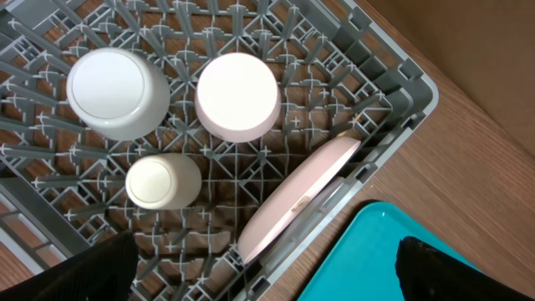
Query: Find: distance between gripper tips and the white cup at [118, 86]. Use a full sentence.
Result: The distance separating the white cup at [118, 86] from the fingertips is 300 mm.
